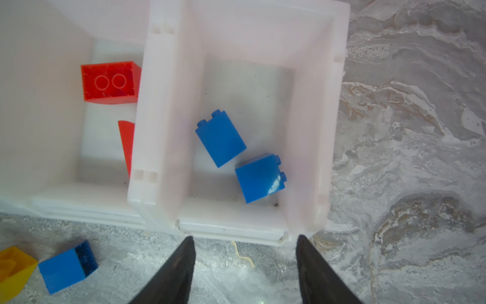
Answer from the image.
Prompt: Looking at this photo, which side of the red lego at (110, 80) holds the blue brick at (216, 132), right or left?
Response: right

Prompt: Would a gripper moving from the blue brick at (216, 132) to the blue lego at (68, 268) need to go rightward in the frame?
Response: no

